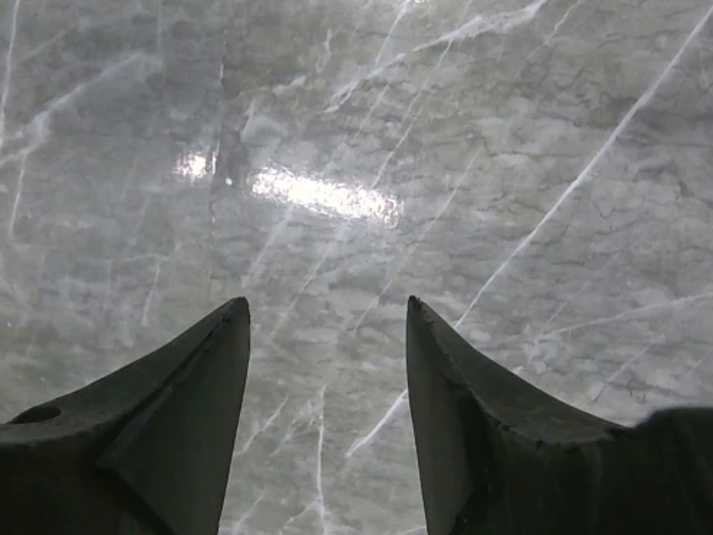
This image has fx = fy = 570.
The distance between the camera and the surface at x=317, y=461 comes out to 35.0 cm.
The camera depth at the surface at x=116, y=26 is 28.3 cm.
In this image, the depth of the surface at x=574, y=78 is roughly 23.5 cm.
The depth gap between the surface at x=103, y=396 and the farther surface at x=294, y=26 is 17.4 cm.
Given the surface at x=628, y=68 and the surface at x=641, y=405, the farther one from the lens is the surface at x=641, y=405.
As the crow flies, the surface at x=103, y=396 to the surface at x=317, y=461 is 28.4 cm.
